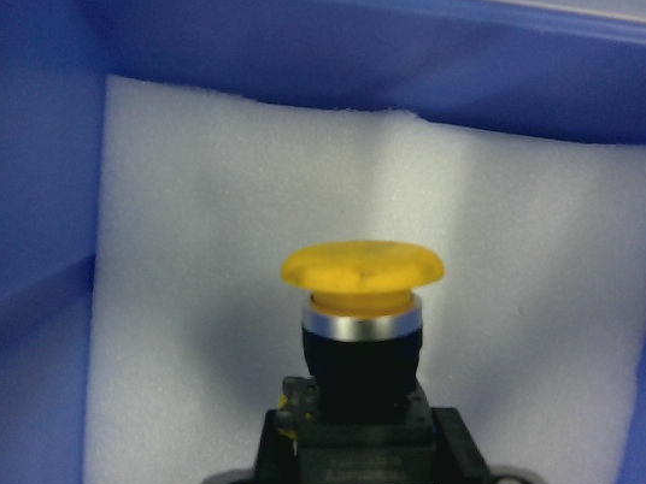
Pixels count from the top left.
depth reading for the spot at pixel (638, 399): 18.2 centimetres.
the spot at pixel (564, 77) z-depth: 14.8 centimetres.
the spot at pixel (84, 198) camera distance: 15.8 centimetres.
depth reading for the spot at pixel (409, 101): 16.5 centimetres.
greater camera distance (the spot at pixel (125, 329), the spot at pixel (23, 420)): The spot at pixel (125, 329).
